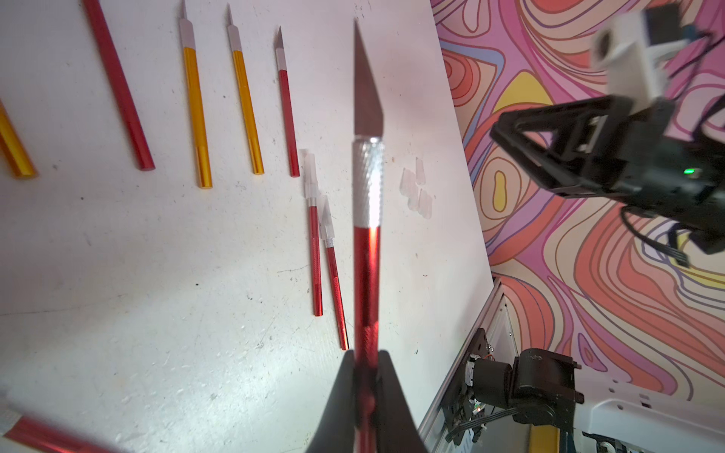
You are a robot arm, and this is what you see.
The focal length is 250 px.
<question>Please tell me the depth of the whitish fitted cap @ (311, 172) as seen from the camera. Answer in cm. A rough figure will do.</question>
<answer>24 cm</answer>
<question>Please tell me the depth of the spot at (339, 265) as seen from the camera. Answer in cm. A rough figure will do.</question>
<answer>26 cm</answer>
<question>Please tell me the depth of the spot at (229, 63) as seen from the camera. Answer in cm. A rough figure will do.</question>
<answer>20 cm</answer>
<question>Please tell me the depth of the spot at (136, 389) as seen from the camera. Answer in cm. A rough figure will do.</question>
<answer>14 cm</answer>
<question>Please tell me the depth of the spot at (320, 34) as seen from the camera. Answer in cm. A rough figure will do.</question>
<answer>29 cm</answer>
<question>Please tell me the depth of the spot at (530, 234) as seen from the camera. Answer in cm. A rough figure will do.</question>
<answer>60 cm</answer>
